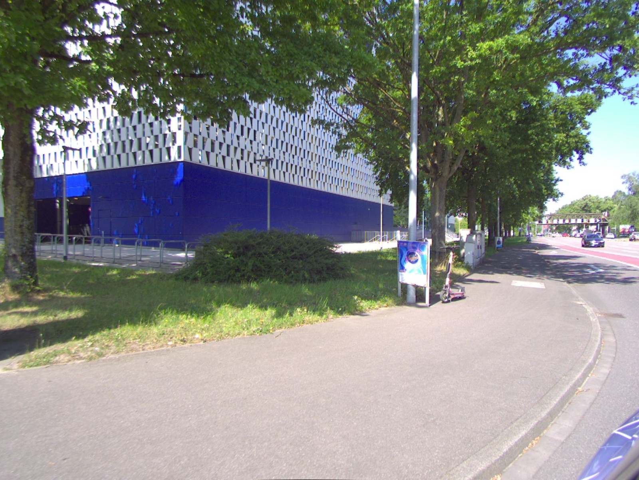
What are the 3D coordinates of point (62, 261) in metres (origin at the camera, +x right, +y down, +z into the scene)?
(-8.75, 0.71, 13.26)

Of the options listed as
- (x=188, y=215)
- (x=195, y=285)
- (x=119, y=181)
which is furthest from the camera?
(x=119, y=181)

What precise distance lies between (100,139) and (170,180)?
6.68 m

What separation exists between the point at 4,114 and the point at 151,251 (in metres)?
13.9

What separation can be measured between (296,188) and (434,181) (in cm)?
1958

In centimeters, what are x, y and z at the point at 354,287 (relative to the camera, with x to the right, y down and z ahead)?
(80, 106, 919)

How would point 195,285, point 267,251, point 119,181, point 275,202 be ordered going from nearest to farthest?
point 195,285 < point 267,251 < point 119,181 < point 275,202

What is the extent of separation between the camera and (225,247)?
1082 cm

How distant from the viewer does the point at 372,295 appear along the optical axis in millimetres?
8114

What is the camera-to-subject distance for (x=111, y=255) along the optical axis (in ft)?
55.9

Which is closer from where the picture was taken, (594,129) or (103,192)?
(594,129)

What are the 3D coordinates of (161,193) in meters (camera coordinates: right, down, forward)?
(-9.00, -2.56, 22.28)

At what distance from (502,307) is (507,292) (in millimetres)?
2317

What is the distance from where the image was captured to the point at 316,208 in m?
36.1

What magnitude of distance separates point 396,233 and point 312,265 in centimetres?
4543

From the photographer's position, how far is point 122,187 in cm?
2376

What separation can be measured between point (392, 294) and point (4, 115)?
7.88 m

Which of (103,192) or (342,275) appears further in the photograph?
(103,192)

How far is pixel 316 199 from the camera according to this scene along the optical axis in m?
36.0

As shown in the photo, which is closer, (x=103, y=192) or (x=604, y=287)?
(x=604, y=287)

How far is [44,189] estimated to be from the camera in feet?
90.5

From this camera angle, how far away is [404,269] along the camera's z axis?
8.36 metres

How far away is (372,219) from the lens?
163 feet
